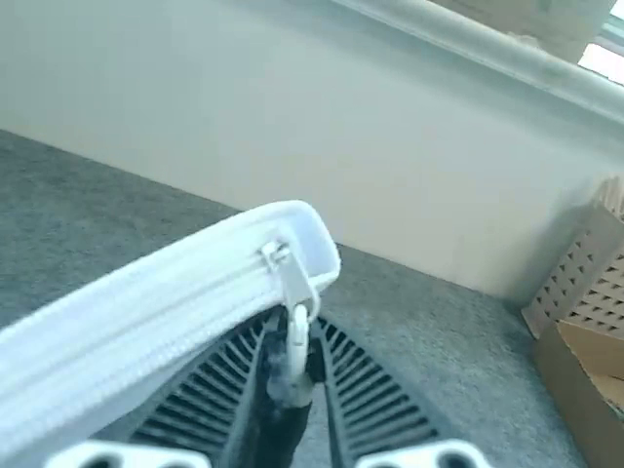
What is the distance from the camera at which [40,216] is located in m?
0.382

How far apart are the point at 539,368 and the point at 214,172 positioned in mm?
417

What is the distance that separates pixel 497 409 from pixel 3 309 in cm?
39.4

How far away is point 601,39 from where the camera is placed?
1.538 ft

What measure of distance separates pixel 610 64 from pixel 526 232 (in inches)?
8.16

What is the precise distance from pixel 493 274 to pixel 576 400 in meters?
0.197

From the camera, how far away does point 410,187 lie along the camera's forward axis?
0.526 meters

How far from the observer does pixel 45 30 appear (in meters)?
0.425

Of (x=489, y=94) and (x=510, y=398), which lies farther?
(x=489, y=94)

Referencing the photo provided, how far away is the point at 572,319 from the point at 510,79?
0.283 m

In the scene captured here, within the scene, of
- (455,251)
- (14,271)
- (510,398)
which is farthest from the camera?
(455,251)

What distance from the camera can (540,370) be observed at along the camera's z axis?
47.1 centimetres

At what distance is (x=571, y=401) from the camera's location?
1.397 feet

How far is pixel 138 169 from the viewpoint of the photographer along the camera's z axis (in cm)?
50.1

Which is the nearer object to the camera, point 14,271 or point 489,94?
point 14,271

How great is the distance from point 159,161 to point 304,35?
210 millimetres

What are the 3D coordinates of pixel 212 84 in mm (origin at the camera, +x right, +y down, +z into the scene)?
(-114, -155, 454)

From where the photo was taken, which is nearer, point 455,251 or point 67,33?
point 67,33

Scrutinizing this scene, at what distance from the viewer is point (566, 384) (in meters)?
0.435

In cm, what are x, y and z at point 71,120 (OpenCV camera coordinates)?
(-27.0, -12.2, 47.3)

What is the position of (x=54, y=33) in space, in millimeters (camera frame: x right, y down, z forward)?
(-261, -195, 426)

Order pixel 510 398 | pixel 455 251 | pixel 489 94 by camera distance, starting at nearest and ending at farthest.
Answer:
pixel 510 398 → pixel 489 94 → pixel 455 251

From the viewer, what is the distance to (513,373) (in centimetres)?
44.7
